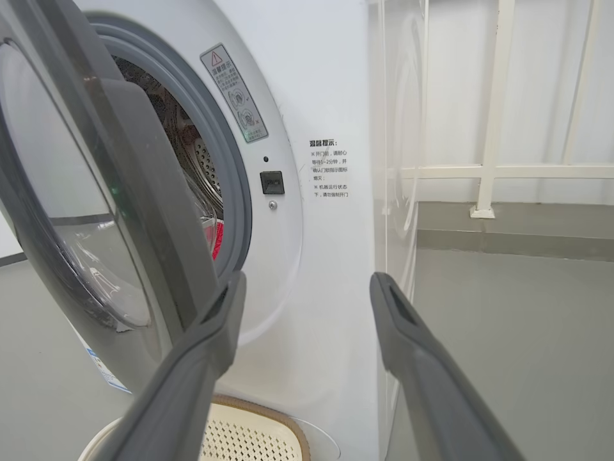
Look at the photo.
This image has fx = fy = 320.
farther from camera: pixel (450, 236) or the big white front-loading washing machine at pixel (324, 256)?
Pixel (450, 236).
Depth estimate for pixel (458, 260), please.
95.2 centimeters.
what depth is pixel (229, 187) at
30.5 centimeters.
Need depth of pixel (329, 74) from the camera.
21.4 centimeters.
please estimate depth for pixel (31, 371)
73.5 centimeters.
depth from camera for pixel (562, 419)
49.5 centimeters.
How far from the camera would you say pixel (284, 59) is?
22.0 centimeters.
